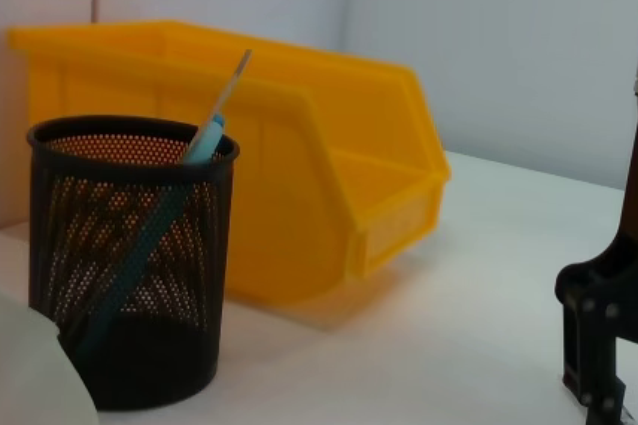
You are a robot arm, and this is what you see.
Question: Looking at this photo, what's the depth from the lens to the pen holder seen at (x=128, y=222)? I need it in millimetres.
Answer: ~347 millimetres

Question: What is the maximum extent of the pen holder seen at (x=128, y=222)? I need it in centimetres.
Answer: ~13.0 centimetres

